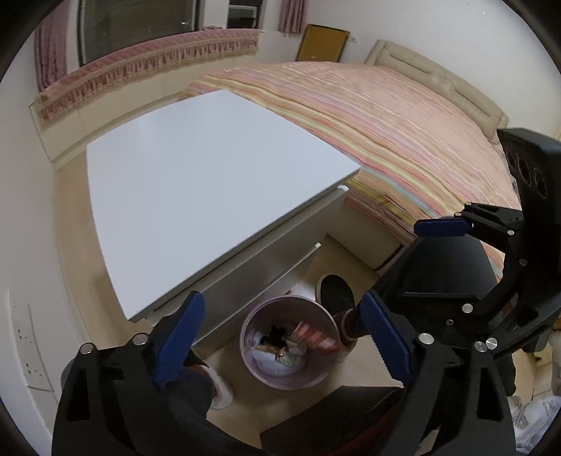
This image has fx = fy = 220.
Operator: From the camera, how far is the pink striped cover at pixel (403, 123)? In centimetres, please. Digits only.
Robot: 65.0
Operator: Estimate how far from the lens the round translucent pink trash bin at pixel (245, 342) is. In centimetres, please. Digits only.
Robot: 40.8
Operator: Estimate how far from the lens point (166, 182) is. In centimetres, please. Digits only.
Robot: 22.7
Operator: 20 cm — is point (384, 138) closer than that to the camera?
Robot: no
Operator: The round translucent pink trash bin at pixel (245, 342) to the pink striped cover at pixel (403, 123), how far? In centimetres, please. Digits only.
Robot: 88.9
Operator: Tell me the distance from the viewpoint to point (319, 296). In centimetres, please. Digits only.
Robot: 65.5
